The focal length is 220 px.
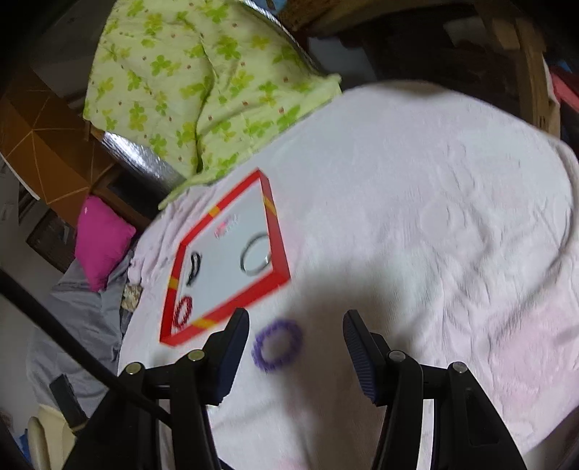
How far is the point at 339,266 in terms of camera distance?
22.2 centimetres

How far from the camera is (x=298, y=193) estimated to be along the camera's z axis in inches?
13.29

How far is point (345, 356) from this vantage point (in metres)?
0.168

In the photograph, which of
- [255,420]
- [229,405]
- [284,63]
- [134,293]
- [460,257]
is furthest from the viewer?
[134,293]

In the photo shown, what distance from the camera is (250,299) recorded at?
0.255 meters

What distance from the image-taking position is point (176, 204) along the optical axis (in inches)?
24.98

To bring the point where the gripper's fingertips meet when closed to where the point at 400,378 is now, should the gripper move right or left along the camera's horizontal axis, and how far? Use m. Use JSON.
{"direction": "right", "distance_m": 0.036}

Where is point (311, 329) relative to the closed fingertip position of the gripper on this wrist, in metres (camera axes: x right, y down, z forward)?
(0.016, 0.035, 0.072)

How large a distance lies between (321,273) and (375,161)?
175mm

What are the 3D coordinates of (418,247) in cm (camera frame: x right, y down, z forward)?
(11.4, -0.5, 18.0)

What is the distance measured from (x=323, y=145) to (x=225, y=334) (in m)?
0.387

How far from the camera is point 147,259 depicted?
0.659 meters

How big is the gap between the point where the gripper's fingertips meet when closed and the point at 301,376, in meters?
0.090

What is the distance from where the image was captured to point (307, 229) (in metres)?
0.279

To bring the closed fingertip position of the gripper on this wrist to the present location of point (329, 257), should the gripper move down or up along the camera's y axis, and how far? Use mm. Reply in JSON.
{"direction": "up", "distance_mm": 33}

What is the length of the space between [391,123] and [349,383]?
370 millimetres

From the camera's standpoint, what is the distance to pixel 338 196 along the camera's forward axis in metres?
0.280

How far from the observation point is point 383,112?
1.082 ft

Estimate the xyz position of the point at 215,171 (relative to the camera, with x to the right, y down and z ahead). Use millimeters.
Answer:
(-271, -289, 710)

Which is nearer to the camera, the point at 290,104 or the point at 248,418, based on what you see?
the point at 248,418

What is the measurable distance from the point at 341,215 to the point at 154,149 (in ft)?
3.204

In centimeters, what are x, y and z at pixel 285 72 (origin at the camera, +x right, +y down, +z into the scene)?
(-2.9, -66.7, 61.4)

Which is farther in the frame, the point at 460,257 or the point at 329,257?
the point at 329,257

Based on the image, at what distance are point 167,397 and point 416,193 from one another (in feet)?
0.862

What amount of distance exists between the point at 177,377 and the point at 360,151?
346 mm

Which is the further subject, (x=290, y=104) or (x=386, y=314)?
(x=290, y=104)

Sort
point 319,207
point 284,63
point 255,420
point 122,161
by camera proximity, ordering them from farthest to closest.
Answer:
point 122,161 > point 284,63 > point 319,207 > point 255,420
